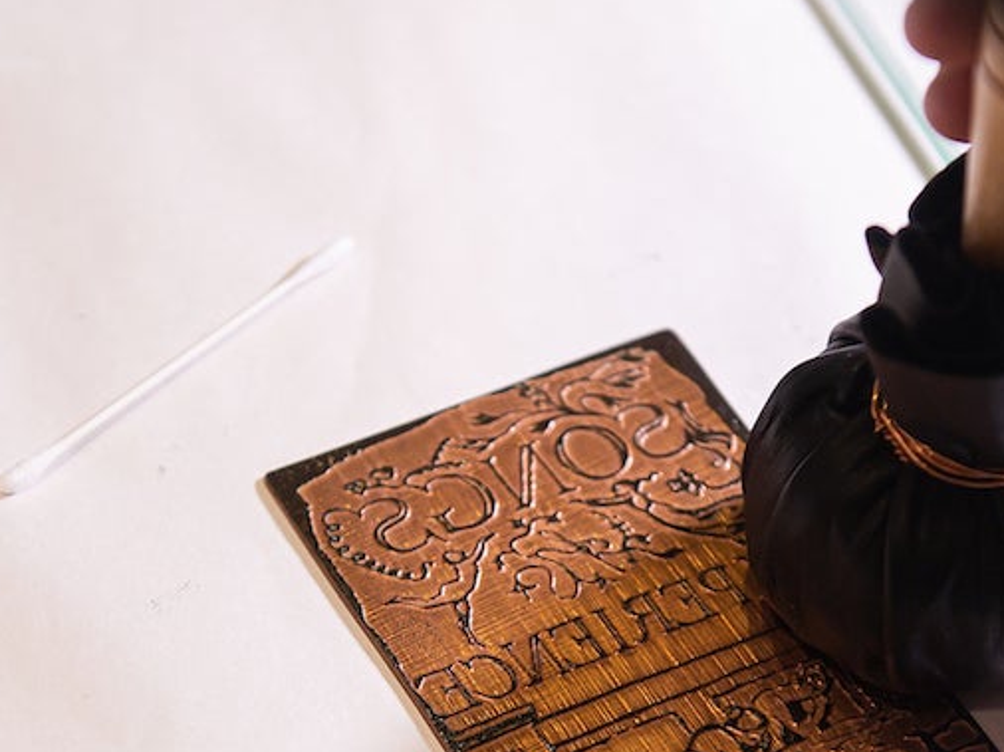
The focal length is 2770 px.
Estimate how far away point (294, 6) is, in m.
0.547
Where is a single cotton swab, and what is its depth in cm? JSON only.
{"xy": [167, 370], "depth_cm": 48.0}
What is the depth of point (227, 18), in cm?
54.4
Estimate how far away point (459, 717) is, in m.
0.436
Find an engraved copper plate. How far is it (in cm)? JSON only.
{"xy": [667, 707], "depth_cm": 43.4}
